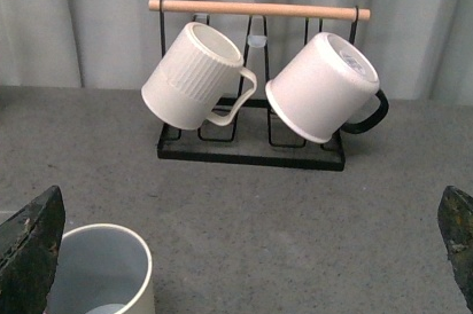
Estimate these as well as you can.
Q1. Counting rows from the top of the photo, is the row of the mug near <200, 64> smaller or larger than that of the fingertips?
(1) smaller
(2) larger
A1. (1)

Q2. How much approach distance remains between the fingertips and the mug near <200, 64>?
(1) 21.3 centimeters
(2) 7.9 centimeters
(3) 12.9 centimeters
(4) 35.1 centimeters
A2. (4)

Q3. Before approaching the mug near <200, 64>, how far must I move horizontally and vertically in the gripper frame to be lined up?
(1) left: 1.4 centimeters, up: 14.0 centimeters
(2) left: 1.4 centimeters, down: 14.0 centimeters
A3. (2)

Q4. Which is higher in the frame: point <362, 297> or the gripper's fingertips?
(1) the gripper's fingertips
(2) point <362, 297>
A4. (1)

